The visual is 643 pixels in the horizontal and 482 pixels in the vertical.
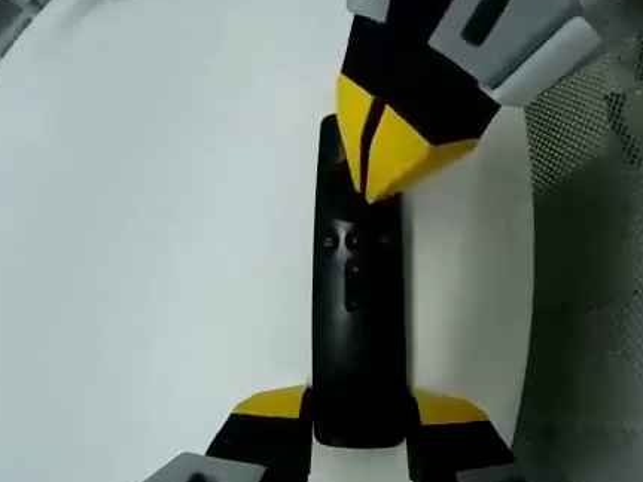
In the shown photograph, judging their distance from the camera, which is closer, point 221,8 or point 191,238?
point 191,238

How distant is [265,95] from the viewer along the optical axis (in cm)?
17.5

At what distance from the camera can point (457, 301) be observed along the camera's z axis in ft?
0.43

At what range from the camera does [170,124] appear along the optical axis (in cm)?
17.8

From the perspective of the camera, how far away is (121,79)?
0.667 ft

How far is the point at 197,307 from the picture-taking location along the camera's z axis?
145 mm

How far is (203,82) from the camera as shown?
18.6 centimetres

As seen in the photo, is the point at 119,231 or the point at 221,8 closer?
the point at 119,231

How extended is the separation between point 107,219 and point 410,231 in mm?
179

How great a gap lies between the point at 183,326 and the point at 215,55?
183 mm

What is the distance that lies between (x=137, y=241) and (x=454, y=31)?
0.18m

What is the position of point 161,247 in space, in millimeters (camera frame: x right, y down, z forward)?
(-87, 4, 156)

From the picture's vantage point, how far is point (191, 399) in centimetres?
13.4

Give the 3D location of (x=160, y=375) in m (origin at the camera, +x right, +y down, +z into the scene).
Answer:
(-0.086, 0.069, 0.138)

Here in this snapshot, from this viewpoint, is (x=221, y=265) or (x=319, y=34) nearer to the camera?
(x=221, y=265)

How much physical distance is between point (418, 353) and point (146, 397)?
14.3 cm

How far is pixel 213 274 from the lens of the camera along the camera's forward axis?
149 millimetres
